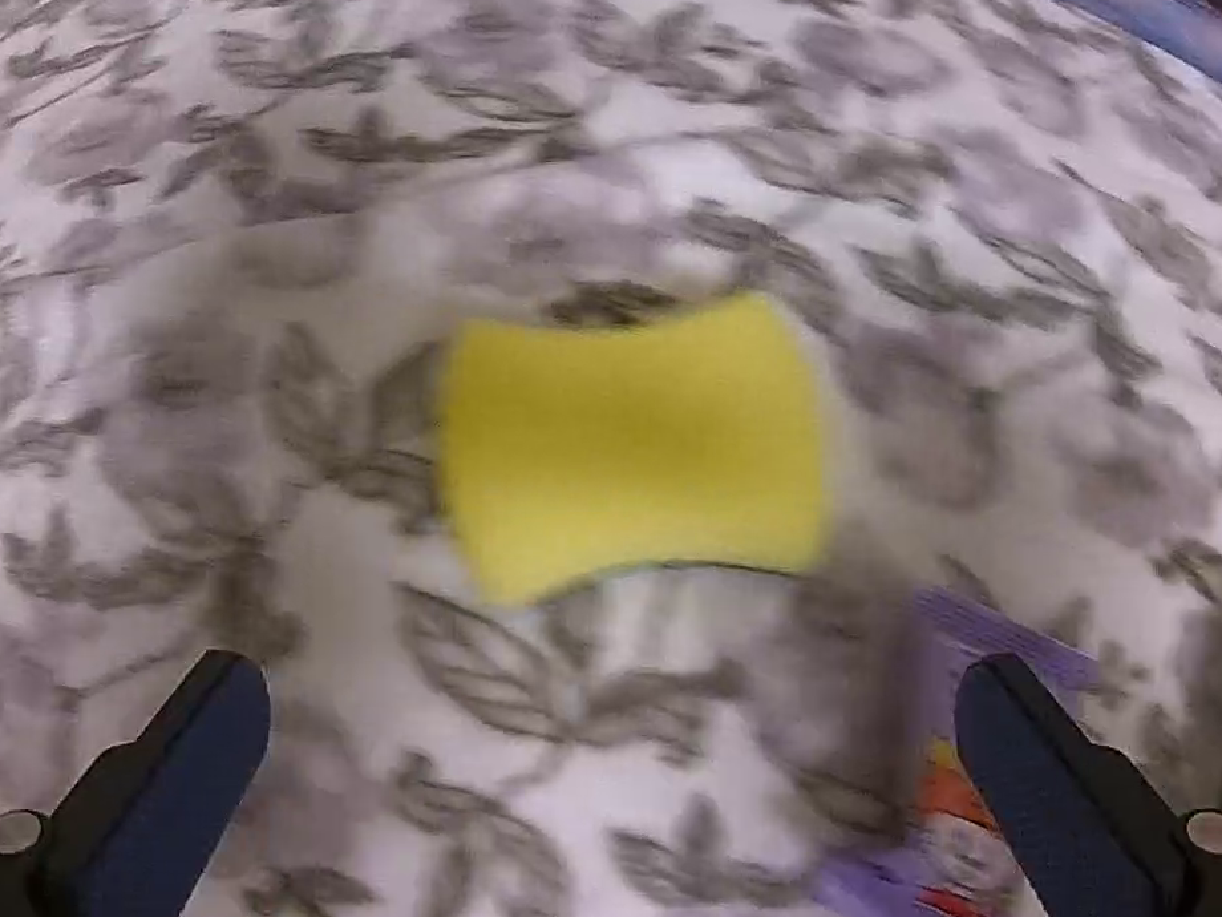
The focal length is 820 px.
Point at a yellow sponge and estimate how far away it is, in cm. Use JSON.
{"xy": [591, 451], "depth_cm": 19.5}
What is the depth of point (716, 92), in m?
0.28
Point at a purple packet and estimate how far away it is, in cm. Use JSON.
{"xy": [938, 895], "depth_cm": 16.0}
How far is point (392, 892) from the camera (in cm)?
18.2
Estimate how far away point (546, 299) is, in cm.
24.8
